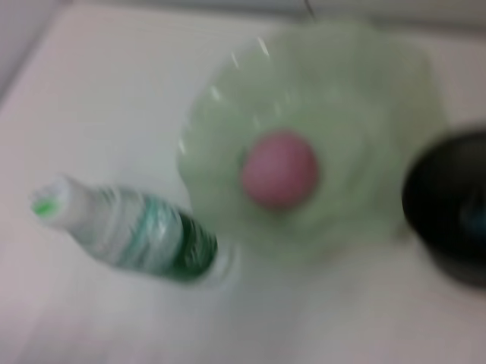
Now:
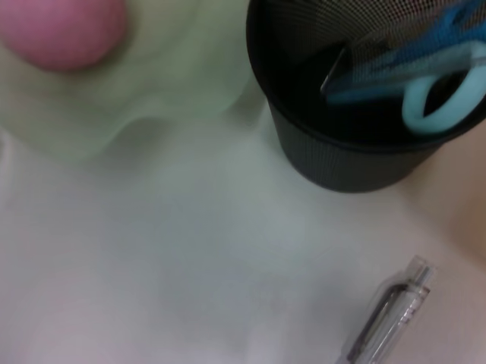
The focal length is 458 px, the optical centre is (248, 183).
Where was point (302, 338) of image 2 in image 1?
out of view
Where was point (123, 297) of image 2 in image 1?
[313, 353]
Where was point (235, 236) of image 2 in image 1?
[395, 313]
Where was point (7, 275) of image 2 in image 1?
[235, 332]
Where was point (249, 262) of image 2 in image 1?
[407, 333]
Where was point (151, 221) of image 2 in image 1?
[332, 298]
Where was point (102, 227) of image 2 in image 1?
[298, 301]
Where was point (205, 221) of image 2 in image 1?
[371, 300]
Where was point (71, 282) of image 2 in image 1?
[277, 339]
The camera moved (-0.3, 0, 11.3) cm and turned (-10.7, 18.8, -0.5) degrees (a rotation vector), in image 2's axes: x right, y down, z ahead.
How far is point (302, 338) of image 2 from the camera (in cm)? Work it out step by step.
Match in image 1: out of view, so can't triangulate
Depth by eye ~ 22.4 cm
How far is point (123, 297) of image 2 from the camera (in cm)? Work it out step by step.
Match in image 1: (313, 353)
Lens distortion: small
Without the rotation = (313, 353) rotated by (10.7, -18.8, 0.5) degrees = (160, 261)
Shift in x = 160 - 123 = 37 px
Pixels from centre = 160 - 248 = -88 px
Depth = (focal length * move right - pixels from centre * move ahead) / shift = (458 * (-0.3) - (-88) * 11.3) / 37 = (-137.4 - (-994.4)) / 37 = 857 / 37 = 23.2 cm
